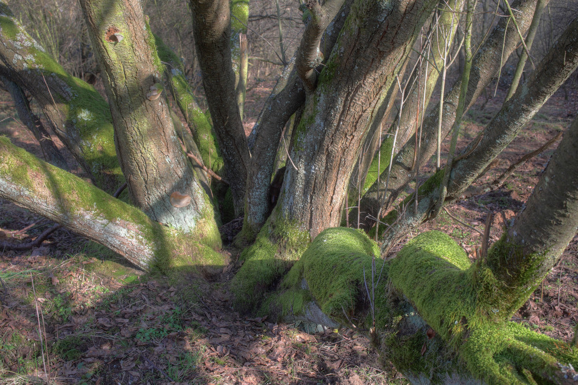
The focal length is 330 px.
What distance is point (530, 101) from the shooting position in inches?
101

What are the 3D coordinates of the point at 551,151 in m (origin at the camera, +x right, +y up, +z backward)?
(6.12, 0.96, -7.74)

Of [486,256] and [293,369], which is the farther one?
[293,369]

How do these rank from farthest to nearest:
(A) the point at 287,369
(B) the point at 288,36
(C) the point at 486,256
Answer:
1. (B) the point at 288,36
2. (A) the point at 287,369
3. (C) the point at 486,256

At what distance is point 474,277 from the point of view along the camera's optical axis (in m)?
1.40

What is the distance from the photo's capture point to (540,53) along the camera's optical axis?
12477mm

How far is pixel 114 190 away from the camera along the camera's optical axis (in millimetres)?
4492

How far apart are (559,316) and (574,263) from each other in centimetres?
107

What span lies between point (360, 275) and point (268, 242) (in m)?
1.63

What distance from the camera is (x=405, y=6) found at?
235 cm

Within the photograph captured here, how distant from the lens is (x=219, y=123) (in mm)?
4227

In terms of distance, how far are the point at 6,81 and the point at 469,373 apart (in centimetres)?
635

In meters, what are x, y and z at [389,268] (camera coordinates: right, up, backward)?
(0.61, -0.45, -1.99)

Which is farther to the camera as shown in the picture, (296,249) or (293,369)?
(296,249)

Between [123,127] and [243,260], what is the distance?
1.88 meters

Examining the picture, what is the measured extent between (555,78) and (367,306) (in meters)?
2.09

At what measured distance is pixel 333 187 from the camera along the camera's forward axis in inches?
129

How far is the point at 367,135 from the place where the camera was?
12.1 feet

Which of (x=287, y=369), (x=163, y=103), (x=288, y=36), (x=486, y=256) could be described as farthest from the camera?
(x=288, y=36)

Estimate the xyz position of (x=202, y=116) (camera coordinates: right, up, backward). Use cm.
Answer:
(-147, 128, -562)

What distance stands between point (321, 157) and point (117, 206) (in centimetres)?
199

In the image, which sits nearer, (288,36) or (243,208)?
(243,208)

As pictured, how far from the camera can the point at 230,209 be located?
533 centimetres
